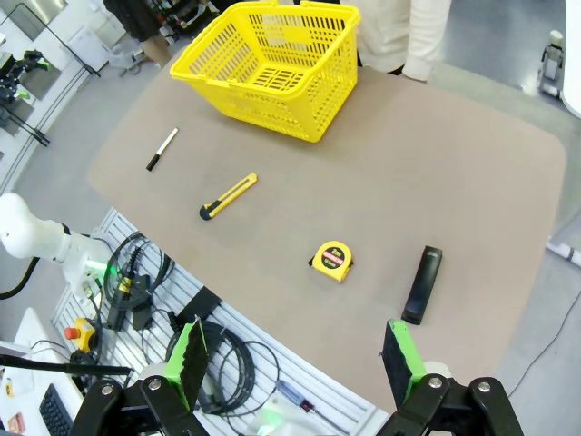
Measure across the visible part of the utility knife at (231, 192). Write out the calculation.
Actual span ≈ 14.6 cm
Edge pixels: (201, 217), (255, 173)
Span in pixels = √((255 − 201)² + (217 − 173)²) = 70 px
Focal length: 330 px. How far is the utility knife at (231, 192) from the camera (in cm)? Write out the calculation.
Depth = focal length × actual span / span in pixels = 330 × 14.6 / 70 = 68.8 cm
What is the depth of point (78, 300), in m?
0.925
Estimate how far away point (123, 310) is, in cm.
80.8
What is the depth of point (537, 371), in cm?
101.7
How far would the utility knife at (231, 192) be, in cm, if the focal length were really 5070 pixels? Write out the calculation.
Depth = focal length × actual span / span in pixels = 5070 × 14.6 / 70 = 1057.5 cm
